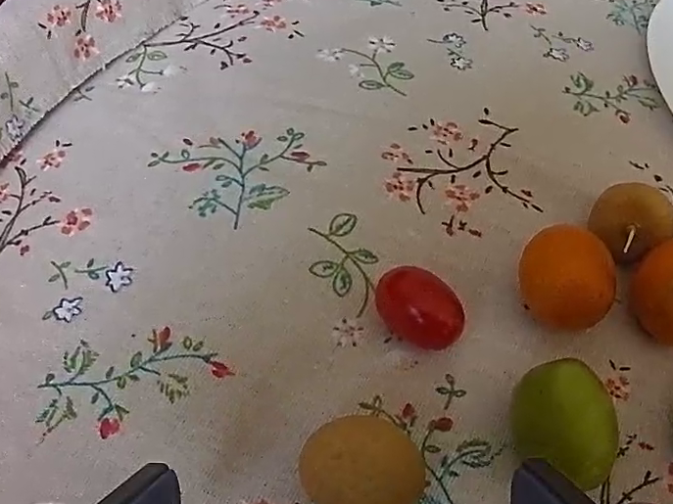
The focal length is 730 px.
> Looking at the picture, what's the actual width of the red tomato seen at <417, 305>?
I'd say 2.8 centimeters.
> What's the distance from my viewpoint to the green fruit seen at <564, 416>?
About 18.1 centimeters from the camera.
